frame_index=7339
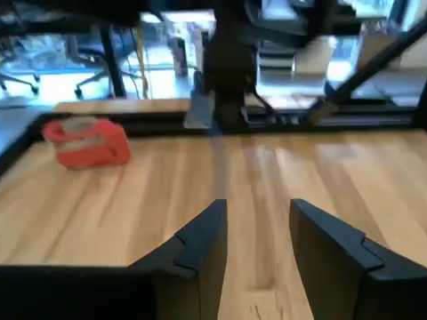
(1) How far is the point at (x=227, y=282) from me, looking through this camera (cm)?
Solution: 30.2 centimeters.
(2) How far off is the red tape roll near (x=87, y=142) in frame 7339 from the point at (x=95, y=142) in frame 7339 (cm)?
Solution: 1.2 centimeters.
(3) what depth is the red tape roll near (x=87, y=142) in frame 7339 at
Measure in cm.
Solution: 45.6 centimeters.
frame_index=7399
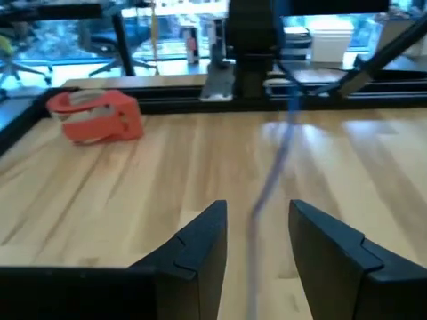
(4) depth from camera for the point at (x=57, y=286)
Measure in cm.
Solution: 3.7 centimeters.
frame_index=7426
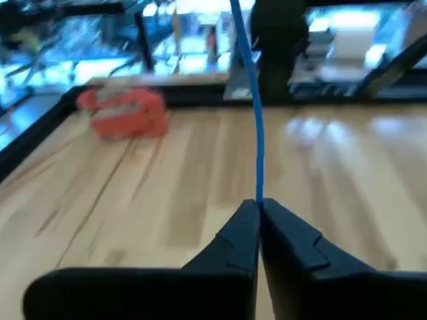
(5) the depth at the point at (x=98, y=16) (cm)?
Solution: 164.9 centimeters.
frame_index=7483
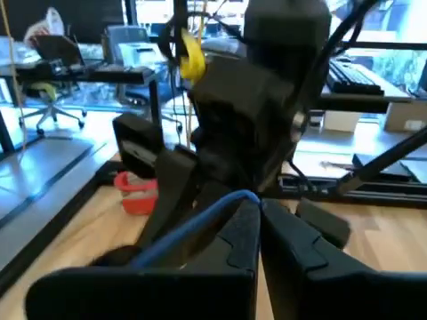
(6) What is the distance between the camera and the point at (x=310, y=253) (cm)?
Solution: 6.2 centimeters.
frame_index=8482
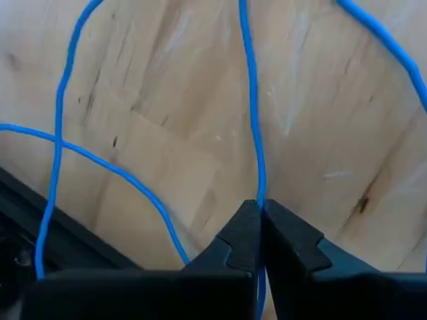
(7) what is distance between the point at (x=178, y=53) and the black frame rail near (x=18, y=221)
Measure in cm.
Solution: 11.0 centimeters.
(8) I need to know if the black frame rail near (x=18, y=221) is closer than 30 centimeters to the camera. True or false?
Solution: True.
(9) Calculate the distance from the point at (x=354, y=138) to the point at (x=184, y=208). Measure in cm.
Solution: 7.8 centimeters.
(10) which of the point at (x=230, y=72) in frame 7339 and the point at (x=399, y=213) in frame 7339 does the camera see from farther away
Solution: The point at (x=230, y=72) in frame 7339.
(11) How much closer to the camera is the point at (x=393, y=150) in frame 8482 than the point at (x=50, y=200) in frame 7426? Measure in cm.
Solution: 24.5 centimeters.
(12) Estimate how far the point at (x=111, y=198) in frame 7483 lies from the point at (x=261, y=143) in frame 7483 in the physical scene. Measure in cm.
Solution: 50.4 centimeters.
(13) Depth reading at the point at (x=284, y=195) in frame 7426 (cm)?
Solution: 32.0 centimeters.
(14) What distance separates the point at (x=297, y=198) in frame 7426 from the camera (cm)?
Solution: 31.5 centimeters.
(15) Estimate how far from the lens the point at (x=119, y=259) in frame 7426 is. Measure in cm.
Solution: 27.5 centimeters.
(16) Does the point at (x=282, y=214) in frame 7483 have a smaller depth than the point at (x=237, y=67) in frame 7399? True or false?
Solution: True.
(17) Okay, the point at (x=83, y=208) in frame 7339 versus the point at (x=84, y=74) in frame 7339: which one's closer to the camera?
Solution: The point at (x=83, y=208) in frame 7339.
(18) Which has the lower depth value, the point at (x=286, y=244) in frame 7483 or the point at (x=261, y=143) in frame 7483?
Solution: The point at (x=286, y=244) in frame 7483.
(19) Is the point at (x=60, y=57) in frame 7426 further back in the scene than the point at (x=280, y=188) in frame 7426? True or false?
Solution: True.
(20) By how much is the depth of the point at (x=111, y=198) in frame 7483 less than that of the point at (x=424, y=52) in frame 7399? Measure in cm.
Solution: 223.4 centimeters.
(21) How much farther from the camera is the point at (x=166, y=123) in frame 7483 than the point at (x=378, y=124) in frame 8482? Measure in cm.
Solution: 300.1 centimeters.
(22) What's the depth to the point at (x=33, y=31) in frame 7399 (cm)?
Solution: 297.3 centimeters.
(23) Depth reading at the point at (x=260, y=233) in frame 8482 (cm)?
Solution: 8.0 centimeters.
